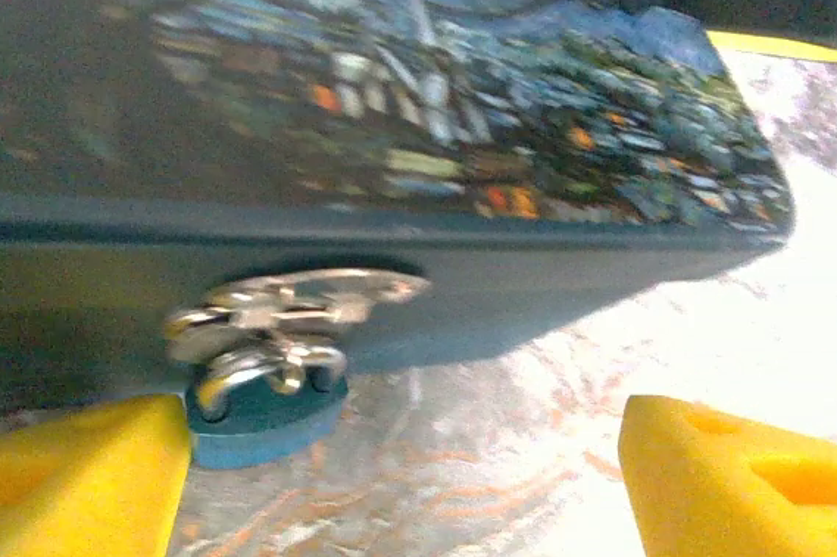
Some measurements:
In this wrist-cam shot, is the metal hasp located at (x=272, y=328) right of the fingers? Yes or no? no
